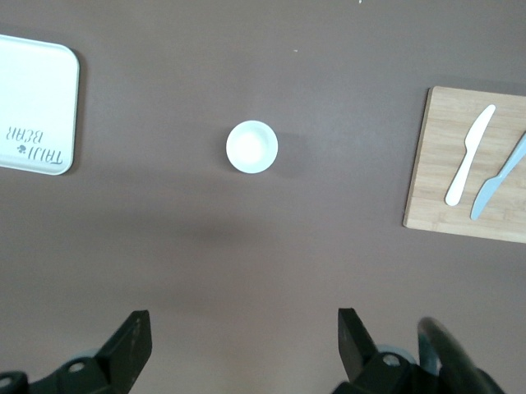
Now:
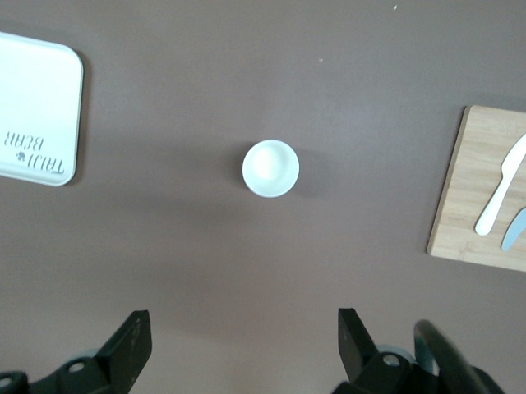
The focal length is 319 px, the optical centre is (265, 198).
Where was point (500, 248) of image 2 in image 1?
[469, 217]
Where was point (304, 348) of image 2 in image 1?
[293, 323]
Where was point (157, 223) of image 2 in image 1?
[150, 208]
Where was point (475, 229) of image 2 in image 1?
[445, 200]
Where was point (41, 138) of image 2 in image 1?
[41, 131]
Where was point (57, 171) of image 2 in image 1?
[56, 162]
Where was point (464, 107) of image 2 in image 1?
[428, 88]
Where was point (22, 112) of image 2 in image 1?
[22, 107]
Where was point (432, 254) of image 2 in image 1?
[408, 226]
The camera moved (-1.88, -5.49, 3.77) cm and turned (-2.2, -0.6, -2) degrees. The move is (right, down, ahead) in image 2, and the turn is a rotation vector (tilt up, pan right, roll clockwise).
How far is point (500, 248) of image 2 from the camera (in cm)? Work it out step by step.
In image 1: (469, 217)
Lens distortion: small
With the camera's turn undone = (469, 217) rotated by (2.2, 0.6, 2) degrees = (473, 212)
Shift in y = 212 - 248 = -36 px
Pixels from centre = 212 - 198 = 14 px
Depth = (focal length · move down - pixels from centre · move ahead) / shift = (319 · (-5.49) - 14 · 3.77) / (-36) = (-1751.31 - 52.78) / (-36) = -1804.09 / (-36) = 50.1 cm
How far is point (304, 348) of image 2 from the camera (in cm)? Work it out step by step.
In image 1: (293, 323)
Lens distortion: small
With the camera's turn undone = (293, 323) rotated by (2.2, 0.6, 2) degrees = (292, 310)
Shift in y = 310 - 348 = -38 px
Pixels from centre = 310 - 198 = 112 px
Depth = (focal length · move down - pixels from centre · move ahead) / shift = (319 · (-5.49) - 112 · 3.77) / (-38) = (-1751.31 - 422.24) / (-38) = -2173.55 / (-38) = 57.2 cm
